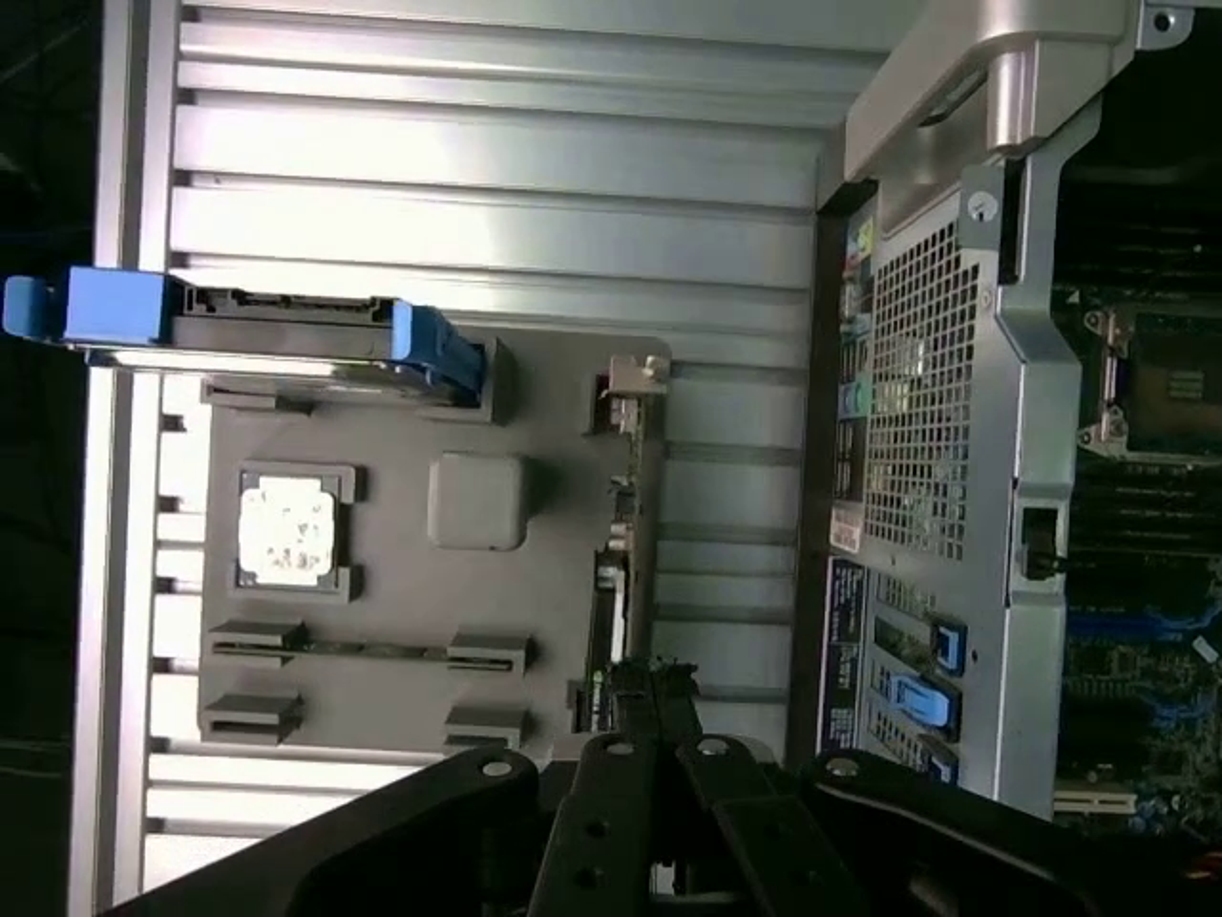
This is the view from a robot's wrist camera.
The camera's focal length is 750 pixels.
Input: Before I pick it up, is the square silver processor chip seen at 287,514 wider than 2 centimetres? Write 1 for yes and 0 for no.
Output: 1
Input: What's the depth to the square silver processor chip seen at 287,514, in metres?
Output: Its depth is about 0.346 metres.
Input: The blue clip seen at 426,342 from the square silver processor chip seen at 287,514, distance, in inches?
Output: 6.9 inches or so.
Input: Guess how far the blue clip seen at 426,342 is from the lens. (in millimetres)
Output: I'd estimate 213 millimetres.
